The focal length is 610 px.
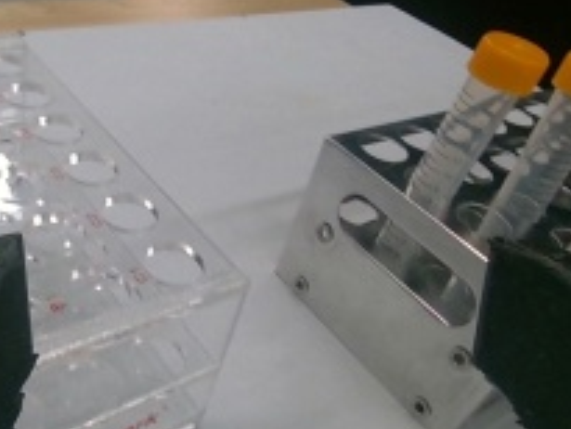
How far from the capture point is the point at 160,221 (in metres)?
0.177

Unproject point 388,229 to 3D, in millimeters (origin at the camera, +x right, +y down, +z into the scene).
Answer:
(37, 6, 232)

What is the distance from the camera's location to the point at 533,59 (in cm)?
19.7

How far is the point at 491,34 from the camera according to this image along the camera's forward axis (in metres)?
0.203

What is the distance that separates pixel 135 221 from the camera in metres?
0.175

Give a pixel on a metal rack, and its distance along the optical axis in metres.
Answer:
(380, 274), 0.235 metres

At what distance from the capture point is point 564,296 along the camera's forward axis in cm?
7.9

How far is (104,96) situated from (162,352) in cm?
24.2

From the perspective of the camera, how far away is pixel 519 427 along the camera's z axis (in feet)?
0.820

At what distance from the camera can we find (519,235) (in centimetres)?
22.2

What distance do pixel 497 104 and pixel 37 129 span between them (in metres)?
0.149

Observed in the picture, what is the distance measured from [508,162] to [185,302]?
16.2cm

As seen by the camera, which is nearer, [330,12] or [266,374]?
[266,374]

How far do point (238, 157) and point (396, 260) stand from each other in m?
0.144

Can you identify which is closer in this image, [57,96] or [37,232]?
[37,232]

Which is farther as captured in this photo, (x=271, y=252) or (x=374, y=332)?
(x=271, y=252)

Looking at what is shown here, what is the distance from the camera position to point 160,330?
152 mm

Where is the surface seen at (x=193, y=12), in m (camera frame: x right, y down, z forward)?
(-0.086, -0.185, 0.563)

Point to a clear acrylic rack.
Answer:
[76,291]
